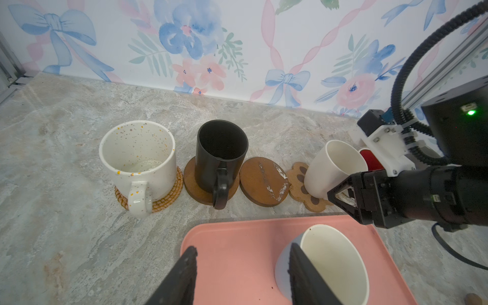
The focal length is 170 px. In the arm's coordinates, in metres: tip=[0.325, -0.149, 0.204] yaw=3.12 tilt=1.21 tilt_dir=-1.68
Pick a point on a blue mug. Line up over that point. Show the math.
Blue mug: at (332, 263)
Spot straight below the gripper: (207, 290)
Error right in the picture ≈ 0.158 m
Error up in the picture ≈ 0.025 m
Picture right, in the arm's axes = (cos(yaw), sin(yaw)) = (cos(3.12), sin(3.12)) = (-1.000, 0.022)
Picture up, in the arm's axes = (-sin(yaw), cos(yaw)) = (-0.022, -1.000)
Move = error right * picture right + error up * picture up = 0.158 * (-1.000, 0.022) + 0.025 * (-0.022, -1.000) = (-0.159, -0.022) m
New position = tip + move = (0.325, -0.149) + (-0.159, -0.022) = (0.166, -0.171) m
Distance to move = sqrt((-0.159)^2 + (-0.022)^2) = 0.161 m
Lined up already (within 0.02 m)? 0.161 >= 0.02, so no
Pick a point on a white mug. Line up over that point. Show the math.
White mug: at (332, 169)
Spot straight below the gripper: (207, 290)
Error right in the picture ≈ 0.184 m
Error up in the picture ≈ 0.152 m
Picture right, in the arm's axes = (cos(yaw), sin(yaw)) = (cos(3.12), sin(3.12)) = (-1.000, 0.022)
Picture up, in the arm's axes = (-sin(yaw), cos(yaw)) = (-0.022, -1.000)
Move = error right * picture right + error up * picture up = 0.184 * (-1.000, 0.022) + 0.152 * (-0.022, -1.000) = (-0.187, -0.148) m
New position = tip + move = (0.325, -0.149) + (-0.187, -0.148) = (0.138, -0.297) m
Distance to move = sqrt((-0.187)^2 + (-0.148)^2) = 0.238 m
Lined up already (within 0.02 m)? 0.238 >= 0.02, so no
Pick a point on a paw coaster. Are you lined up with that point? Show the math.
Paw coaster: at (298, 176)
Spot straight below the gripper: (207, 290)
Error right in the picture ≈ 0.180 m
Error up in the picture ≈ 0.202 m
Picture right, in the arm's axes = (cos(yaw), sin(yaw)) = (cos(3.12), sin(3.12)) = (-1.000, 0.022)
Picture up, in the arm's axes = (-sin(yaw), cos(yaw)) = (-0.022, -1.000)
Move = error right * picture right + error up * picture up = 0.180 * (-1.000, 0.022) + 0.202 * (-0.022, -1.000) = (-0.184, -0.198) m
New position = tip + move = (0.325, -0.149) + (-0.184, -0.198) = (0.141, -0.347) m
Distance to move = sqrt((-0.184)^2 + (-0.198)^2) = 0.270 m
Lined up (within 0.02 m)? 0.270 >= 0.02, so no
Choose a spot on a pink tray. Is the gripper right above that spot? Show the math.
Pink tray: at (226, 238)
Spot straight below the gripper: (207, 290)
Error right in the picture ≈ 0.023 m
Error up in the picture ≈ 0.065 m
Picture right, in the arm's axes = (cos(yaw), sin(yaw)) = (cos(3.12), sin(3.12)) = (-1.000, 0.022)
Picture up, in the arm's axes = (-sin(yaw), cos(yaw)) = (-0.022, -1.000)
Move = error right * picture right + error up * picture up = 0.023 * (-1.000, 0.022) + 0.065 * (-0.022, -1.000) = (-0.024, -0.064) m
New position = tip + move = (0.325, -0.149) + (-0.024, -0.064) = (0.301, -0.213) m
Distance to move = sqrt((-0.024)^2 + (-0.064)^2) = 0.068 m
Lined up (within 0.02 m)? 0.068 >= 0.02, so no
